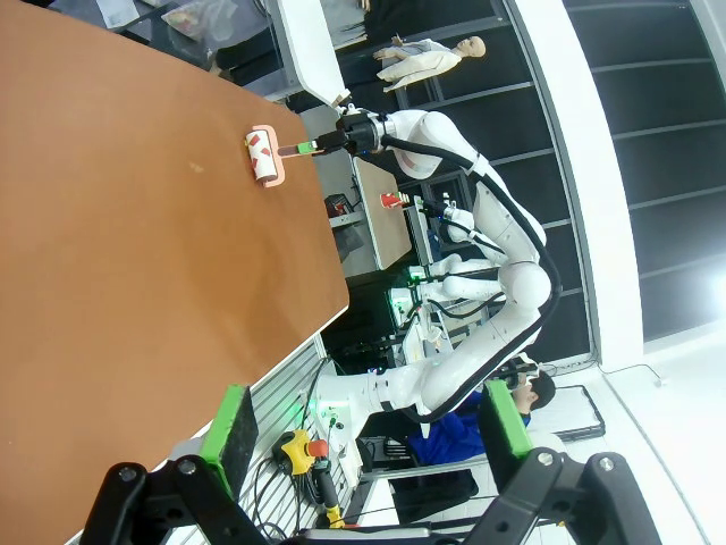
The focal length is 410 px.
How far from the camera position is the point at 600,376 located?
3485 millimetres

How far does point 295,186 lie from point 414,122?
0.342 meters

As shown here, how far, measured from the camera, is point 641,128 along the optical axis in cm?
304.0

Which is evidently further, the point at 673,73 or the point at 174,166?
the point at 673,73

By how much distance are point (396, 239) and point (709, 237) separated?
3421 mm

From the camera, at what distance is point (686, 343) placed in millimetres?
3261

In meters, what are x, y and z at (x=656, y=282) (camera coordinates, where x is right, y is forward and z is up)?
(2.916, 3.362, -0.035)

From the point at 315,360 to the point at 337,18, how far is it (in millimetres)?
2720

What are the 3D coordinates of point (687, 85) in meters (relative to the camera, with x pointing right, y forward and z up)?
(3.199, 2.792, 1.896)

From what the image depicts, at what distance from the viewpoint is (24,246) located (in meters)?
0.286

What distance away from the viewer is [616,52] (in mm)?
2893

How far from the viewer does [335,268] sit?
1162 millimetres

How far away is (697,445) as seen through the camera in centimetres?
207.4

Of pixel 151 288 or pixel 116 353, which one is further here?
pixel 151 288

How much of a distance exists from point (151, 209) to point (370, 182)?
170.3cm

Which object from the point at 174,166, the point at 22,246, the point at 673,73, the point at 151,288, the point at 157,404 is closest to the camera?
the point at 22,246

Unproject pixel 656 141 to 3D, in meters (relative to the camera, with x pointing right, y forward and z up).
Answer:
(2.776, 3.036, 1.297)

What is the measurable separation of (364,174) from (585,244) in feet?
8.152

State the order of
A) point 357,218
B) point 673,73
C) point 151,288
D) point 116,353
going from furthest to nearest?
point 673,73 > point 357,218 > point 151,288 > point 116,353

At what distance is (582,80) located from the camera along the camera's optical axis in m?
3.016

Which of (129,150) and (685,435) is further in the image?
(685,435)

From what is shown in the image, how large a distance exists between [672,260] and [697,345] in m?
0.929

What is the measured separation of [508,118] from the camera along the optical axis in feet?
10.918
